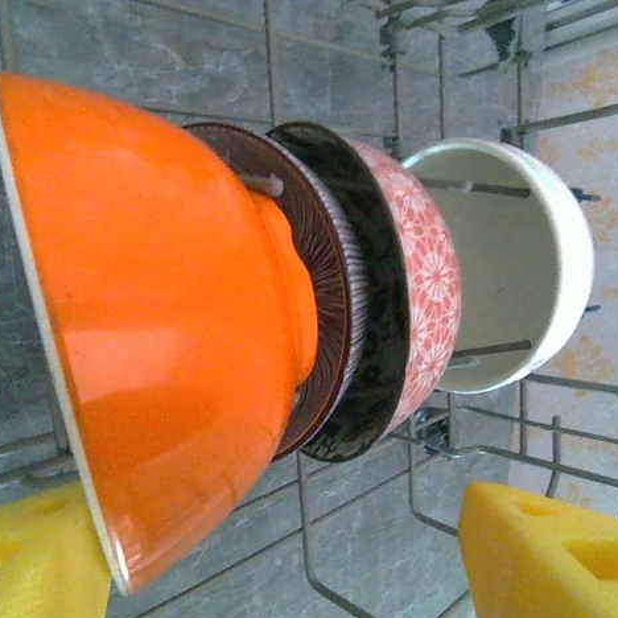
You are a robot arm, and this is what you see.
the white bowl at (516, 231) offset from the fingertips along pointing direction (centimeters):
16
the white bowl at (516, 231) lateral displacement from the fingertips (centimeters):
10 right
the bright orange bowl at (171, 280) left-right offset from the fingertips (centimeters):
2 left
wrist cam up-down from the gripper axis to the bright orange bowl at (171, 280) (centimeters):
4 up
